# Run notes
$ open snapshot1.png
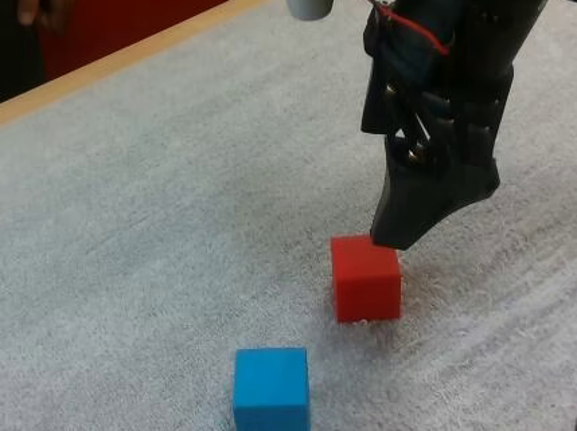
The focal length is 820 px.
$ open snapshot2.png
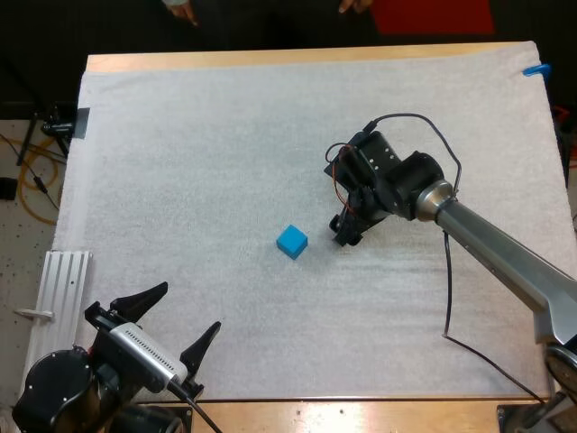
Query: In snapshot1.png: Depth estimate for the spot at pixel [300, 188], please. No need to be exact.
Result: 24 in
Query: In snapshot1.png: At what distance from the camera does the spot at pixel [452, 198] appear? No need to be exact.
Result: 16 in
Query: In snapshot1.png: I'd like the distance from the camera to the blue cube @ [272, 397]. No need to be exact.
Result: 16 in
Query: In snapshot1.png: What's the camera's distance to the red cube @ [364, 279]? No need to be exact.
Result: 19 in
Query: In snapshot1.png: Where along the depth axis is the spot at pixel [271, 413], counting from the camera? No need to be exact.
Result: 16 in
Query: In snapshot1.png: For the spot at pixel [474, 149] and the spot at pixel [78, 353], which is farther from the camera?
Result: the spot at pixel [78, 353]
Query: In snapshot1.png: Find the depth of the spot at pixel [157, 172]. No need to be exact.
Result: 25 in
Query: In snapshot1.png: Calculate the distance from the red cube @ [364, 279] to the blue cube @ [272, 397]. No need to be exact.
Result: 4 in
